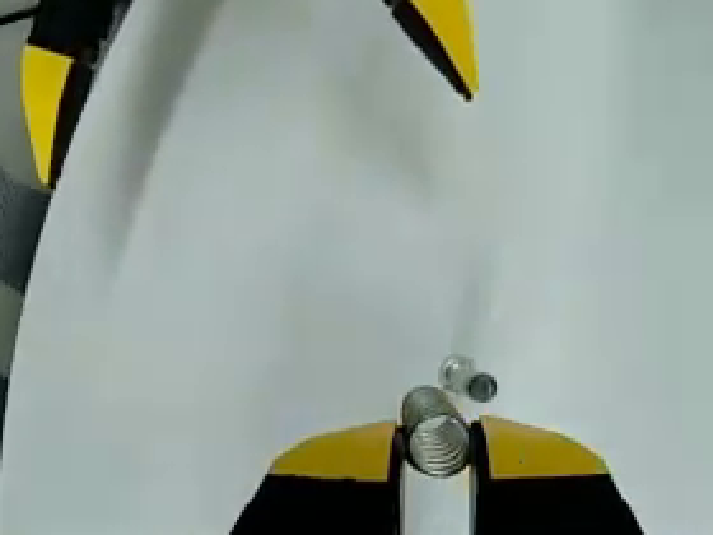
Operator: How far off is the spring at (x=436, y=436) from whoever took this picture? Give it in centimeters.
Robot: 12
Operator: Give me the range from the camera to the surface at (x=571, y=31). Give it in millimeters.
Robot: 264
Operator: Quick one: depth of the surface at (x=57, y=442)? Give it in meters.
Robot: 0.24
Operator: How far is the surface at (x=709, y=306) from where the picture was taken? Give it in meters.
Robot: 0.24
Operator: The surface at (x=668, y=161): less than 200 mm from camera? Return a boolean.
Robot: false
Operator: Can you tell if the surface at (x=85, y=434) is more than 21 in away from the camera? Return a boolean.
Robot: false
